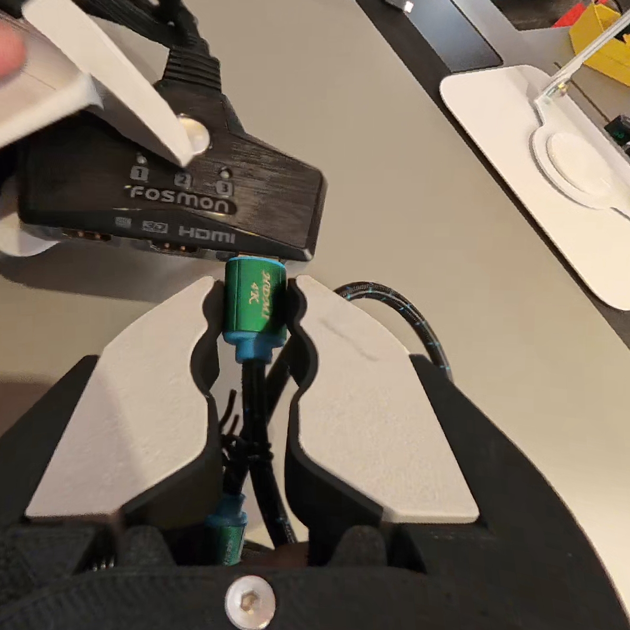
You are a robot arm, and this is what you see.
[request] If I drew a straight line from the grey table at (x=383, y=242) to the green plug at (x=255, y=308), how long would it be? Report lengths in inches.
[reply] 6.3 inches.
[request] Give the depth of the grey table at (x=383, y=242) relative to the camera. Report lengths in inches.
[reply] 10.5 inches.
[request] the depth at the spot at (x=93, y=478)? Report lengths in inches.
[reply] 2.5 inches.
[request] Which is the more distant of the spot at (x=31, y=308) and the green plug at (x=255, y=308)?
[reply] The spot at (x=31, y=308).
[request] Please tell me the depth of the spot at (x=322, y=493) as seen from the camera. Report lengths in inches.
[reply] 2.8 inches.
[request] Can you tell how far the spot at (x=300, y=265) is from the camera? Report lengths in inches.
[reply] 9.2 inches.
